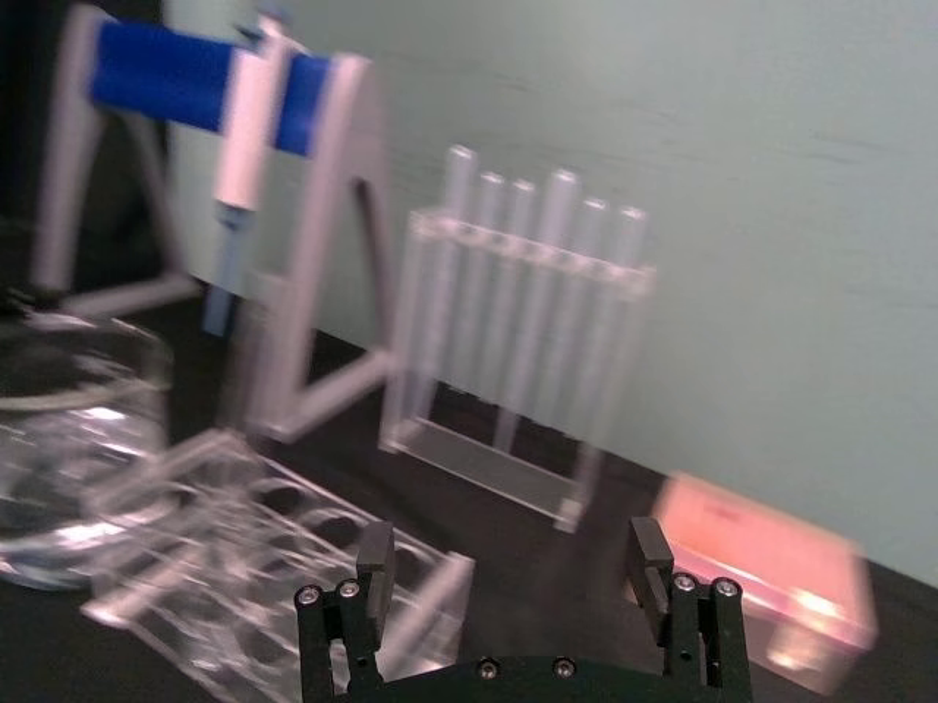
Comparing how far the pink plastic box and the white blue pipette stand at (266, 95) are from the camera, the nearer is the pink plastic box.
